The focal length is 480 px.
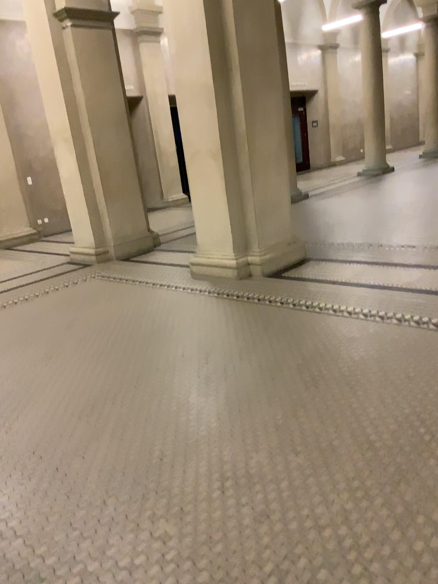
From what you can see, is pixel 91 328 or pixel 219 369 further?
pixel 91 328

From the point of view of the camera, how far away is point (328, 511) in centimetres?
180

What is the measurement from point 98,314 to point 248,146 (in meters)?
2.23

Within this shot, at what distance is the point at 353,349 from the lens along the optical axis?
3.08 meters

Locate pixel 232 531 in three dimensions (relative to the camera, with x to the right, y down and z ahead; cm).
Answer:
(5, 90, 176)

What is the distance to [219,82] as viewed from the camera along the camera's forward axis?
4734 mm

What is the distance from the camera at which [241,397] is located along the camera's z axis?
8.83 ft

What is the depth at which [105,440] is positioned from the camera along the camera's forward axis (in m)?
2.46

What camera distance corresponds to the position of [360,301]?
12.8 ft

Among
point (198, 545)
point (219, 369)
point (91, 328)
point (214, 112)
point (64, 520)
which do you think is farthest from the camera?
point (214, 112)

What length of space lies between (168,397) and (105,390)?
1.50ft

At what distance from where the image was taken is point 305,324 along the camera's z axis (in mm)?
3631

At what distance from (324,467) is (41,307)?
3.67 metres

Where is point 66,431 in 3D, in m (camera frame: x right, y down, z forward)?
(-0.81, 0.78, 2.59)

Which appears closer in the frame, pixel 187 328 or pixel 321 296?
pixel 187 328

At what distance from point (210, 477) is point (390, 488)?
73cm

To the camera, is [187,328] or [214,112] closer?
[187,328]

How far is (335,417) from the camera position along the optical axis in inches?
93.6

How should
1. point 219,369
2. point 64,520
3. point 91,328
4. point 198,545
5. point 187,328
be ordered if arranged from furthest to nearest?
point 91,328
point 187,328
point 219,369
point 64,520
point 198,545

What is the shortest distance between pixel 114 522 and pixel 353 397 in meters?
1.33

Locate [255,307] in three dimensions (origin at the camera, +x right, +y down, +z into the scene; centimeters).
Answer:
(32, 19, 414)

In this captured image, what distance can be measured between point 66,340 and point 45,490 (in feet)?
6.30

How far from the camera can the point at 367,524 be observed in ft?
5.64
